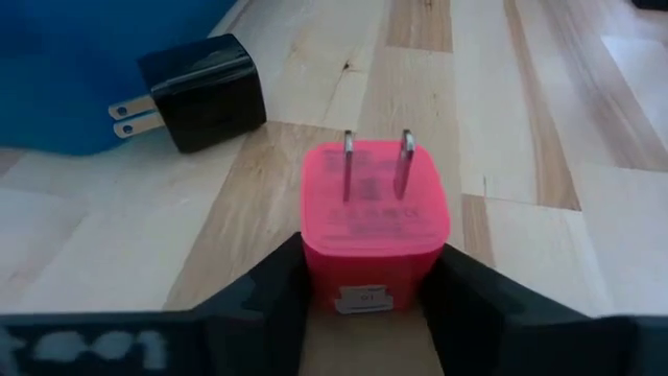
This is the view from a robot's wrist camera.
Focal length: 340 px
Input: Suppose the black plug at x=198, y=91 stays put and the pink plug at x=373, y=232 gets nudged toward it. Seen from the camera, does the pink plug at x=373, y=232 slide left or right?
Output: left
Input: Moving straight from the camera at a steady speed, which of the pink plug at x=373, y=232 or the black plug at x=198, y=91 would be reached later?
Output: the black plug
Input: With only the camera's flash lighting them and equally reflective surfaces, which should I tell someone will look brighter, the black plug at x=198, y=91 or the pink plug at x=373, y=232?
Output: the pink plug
